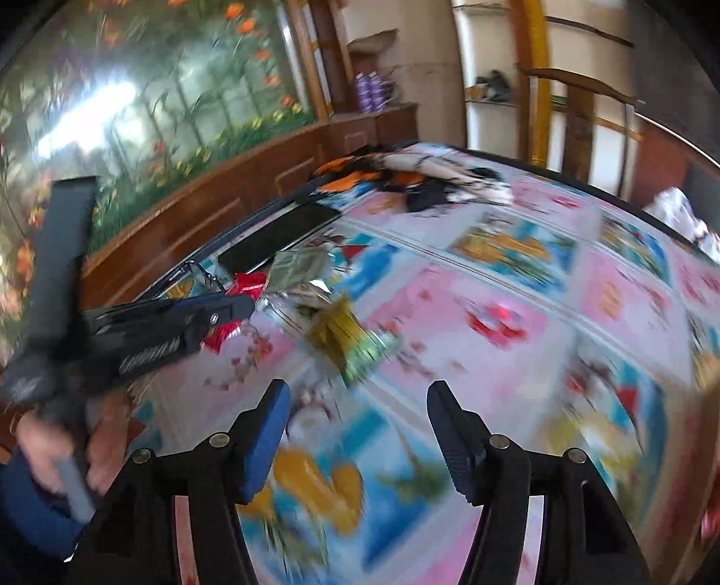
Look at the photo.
(1) Let me know the depth of the spot at (334,363). [mm] Tell me briefly.
Solution: About 203 millimeters.
(2) Let me know whether the spot at (283,313) is farther from the camera than 100 millimeters. Write 1 for yes and 0 for no.
Solution: 1
(3) How far off is the spot at (406,306) from whoever took this picture? [mm] Tell me briefly.
Solution: Approximately 232 millimeters.
(4) When you look at this photo, can you tell me which of the two, the spot at (544,318) or the spot at (267,456), is positioned farther away from the camera that took it? Tell me briefly.
Solution: the spot at (544,318)
(5) At what distance from the camera does the spot at (507,435) appear? [mm] Answer in a sentence.
Solution: The spot at (507,435) sits about 140 millimeters away.
(6) Depth of the spot at (312,351) from the viewer? [mm] Tell me briefly.
Solution: Approximately 214 millimeters.
